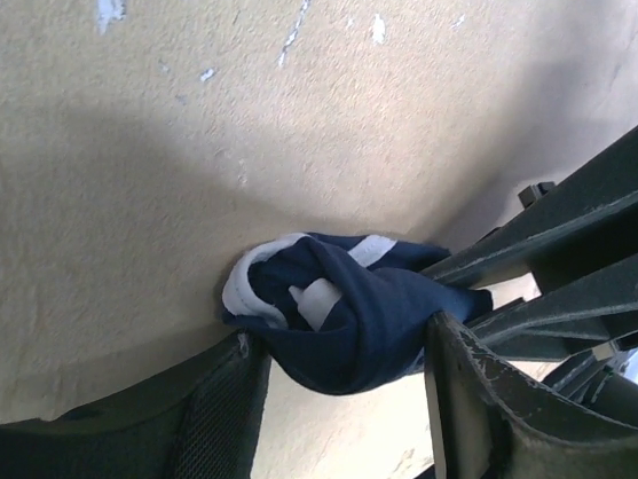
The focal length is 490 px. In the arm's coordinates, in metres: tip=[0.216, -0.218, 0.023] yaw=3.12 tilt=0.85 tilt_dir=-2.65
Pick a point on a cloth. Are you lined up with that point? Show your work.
Cloth: pixel (330, 295)
Going straight down, the gripper lands at: (357, 322)
Gap right in the image ≈ -0.010 m
Gap up in the image ≈ 0.015 m
Image right, in the arm's axes = (cos(yaw), sin(yaw)) = (cos(3.12), sin(3.12)) = (-1.000, 0.022)
Image up, in the arm's axes = (-sin(yaw), cos(yaw)) = (-0.022, -1.000)
Move = gap right × image right + gap up × image up = -0.010 × (-1.000, 0.022) + 0.015 × (-0.022, -1.000) = (0.010, -0.015) m
New position = tip + move = (0.216, -0.218) + (0.010, -0.015) = (0.226, -0.233) m
Distance to move = √(0.010² + (-0.015)²) = 0.018 m
Lined up (within 0.02 m)? 0.018 < 0.02, so yes
